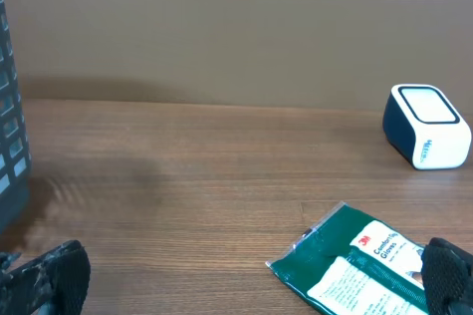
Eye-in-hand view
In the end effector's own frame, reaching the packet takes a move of 8.5 centimetres right, 15.8 centimetres down and 14.6 centimetres forward.
